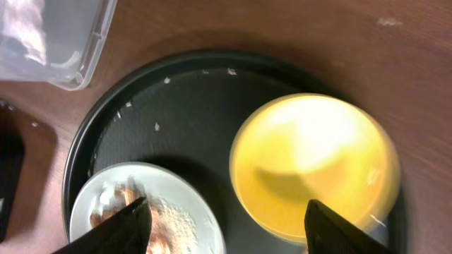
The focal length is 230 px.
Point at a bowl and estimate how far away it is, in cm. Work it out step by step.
Location: (314, 169)
Endpoints: (233, 186), (391, 144)
Size in pixels = sqrt((391 - 233)^2 + (186 - 144)^2) = 163 px
Actual size: about 15.3 cm
Distance = focal length * actual size / size in pixels = 230 * 15.3 / 163 = 21.6 cm
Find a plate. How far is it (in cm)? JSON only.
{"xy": [191, 212], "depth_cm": 25.1}
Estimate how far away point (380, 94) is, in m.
0.214
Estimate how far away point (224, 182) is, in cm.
24.7
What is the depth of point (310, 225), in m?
0.088
